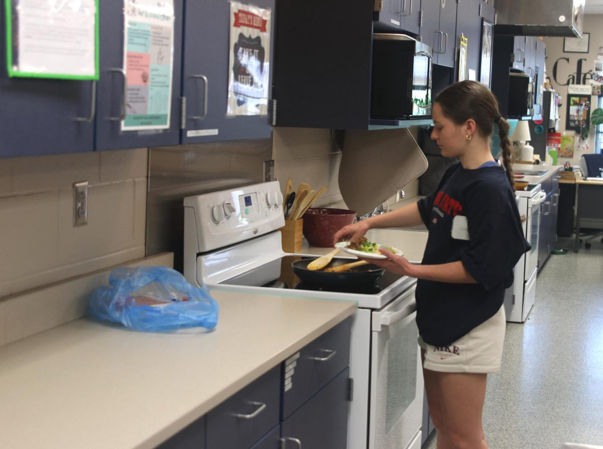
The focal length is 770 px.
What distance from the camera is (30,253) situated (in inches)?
74.2

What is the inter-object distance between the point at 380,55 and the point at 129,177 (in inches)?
49.1

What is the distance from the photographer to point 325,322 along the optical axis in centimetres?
207

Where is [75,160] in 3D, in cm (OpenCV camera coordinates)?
(-59, -17, 200)

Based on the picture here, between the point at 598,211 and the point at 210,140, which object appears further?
the point at 598,211

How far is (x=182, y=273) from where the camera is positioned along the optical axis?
249 cm

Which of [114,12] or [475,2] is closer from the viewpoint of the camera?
[114,12]

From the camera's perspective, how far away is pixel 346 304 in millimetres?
2293

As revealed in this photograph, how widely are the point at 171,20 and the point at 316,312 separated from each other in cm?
90

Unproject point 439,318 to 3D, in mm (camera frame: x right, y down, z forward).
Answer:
(409, 280, 2275)

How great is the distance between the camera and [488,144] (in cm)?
228

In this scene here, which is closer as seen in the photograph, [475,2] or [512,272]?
[512,272]

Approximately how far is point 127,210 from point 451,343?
1035 mm

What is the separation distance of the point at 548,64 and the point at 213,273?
8.67 meters

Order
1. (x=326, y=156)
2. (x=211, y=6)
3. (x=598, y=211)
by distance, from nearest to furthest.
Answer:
(x=211, y=6), (x=326, y=156), (x=598, y=211)

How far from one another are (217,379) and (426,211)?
3.84 feet

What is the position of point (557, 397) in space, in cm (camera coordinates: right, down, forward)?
(132, 89, 395)

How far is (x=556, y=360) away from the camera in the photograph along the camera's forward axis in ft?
14.8

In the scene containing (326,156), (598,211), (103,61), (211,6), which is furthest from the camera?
(598,211)

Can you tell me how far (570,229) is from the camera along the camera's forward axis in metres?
8.69

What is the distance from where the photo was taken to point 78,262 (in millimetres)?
2064

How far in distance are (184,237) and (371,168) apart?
4.94 ft

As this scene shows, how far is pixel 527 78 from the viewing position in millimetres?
5844
